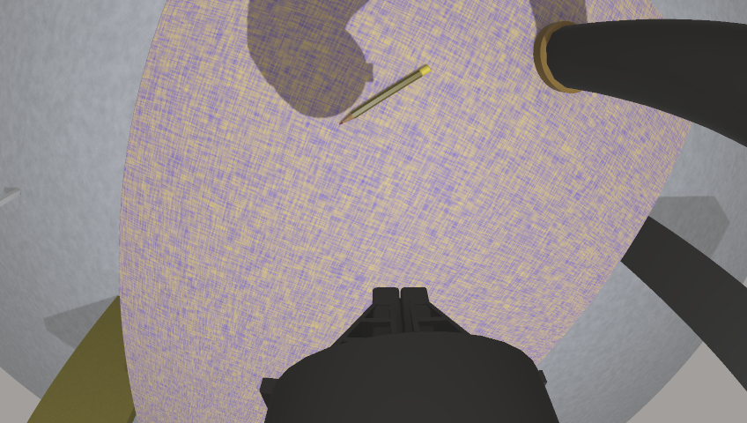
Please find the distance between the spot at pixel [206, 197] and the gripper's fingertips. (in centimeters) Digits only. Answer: 33.6
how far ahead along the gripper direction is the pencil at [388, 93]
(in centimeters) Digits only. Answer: 25.6
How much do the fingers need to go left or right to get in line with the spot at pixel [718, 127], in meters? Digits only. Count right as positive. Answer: +0.208
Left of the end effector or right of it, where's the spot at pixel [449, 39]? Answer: right
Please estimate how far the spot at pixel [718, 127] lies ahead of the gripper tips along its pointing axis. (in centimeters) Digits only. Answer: 3.2
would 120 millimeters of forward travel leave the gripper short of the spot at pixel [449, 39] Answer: yes
